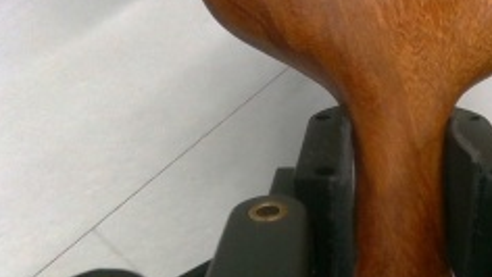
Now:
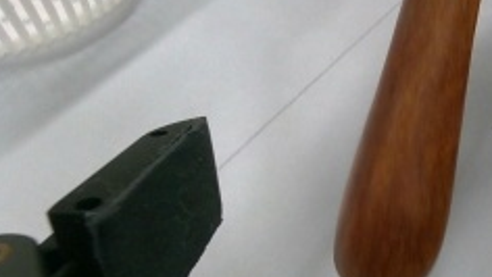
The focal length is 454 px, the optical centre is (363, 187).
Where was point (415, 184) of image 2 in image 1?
moved
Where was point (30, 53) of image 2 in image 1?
out of view
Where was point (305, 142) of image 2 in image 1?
hidden
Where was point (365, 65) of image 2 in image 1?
out of view
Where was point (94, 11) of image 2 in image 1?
out of view
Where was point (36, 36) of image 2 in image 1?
out of view
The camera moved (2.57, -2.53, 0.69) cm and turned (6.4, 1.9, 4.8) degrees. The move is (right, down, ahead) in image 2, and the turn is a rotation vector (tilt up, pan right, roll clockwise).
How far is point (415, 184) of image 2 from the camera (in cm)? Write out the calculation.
Match in image 1: it moved, so can't triangulate
Depth by eye ~ 12.6 cm
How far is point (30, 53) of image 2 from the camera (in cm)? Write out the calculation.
Match in image 1: out of view, so can't triangulate
Depth by eye ~ 19.8 cm
